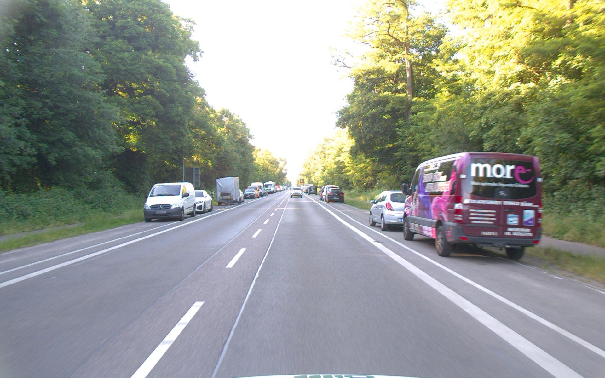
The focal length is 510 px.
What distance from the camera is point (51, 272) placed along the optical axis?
9.62 metres

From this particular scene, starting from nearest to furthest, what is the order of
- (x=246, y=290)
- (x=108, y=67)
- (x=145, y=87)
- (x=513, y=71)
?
(x=246, y=290)
(x=513, y=71)
(x=108, y=67)
(x=145, y=87)

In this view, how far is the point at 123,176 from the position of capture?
145ft

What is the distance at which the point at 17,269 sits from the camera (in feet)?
33.4

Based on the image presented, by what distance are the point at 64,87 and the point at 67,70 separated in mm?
989

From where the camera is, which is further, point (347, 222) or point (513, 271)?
point (347, 222)

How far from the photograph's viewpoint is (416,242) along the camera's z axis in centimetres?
1491

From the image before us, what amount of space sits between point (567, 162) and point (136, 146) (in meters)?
32.6

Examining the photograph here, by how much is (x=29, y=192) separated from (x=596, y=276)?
28.1 m

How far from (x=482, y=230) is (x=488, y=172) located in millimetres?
1188

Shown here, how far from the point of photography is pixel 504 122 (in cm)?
2405

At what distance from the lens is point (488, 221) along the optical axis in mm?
10982

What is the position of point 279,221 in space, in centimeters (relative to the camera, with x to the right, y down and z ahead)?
(-131, 155, 2323)

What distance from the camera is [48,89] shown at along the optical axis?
2793cm

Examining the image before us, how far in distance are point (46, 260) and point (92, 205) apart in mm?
21748

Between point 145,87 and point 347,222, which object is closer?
point 347,222

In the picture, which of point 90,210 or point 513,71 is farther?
point 90,210

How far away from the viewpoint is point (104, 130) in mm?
31550

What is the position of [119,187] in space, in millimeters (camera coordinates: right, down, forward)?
(-13896, 121, 37721)

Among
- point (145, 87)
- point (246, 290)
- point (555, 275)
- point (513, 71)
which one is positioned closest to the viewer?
point (246, 290)

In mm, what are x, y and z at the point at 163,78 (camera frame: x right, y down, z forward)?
(-11581, -8186, 40823)

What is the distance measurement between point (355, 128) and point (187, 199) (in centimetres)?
2375

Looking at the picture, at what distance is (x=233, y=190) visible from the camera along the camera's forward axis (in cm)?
4813
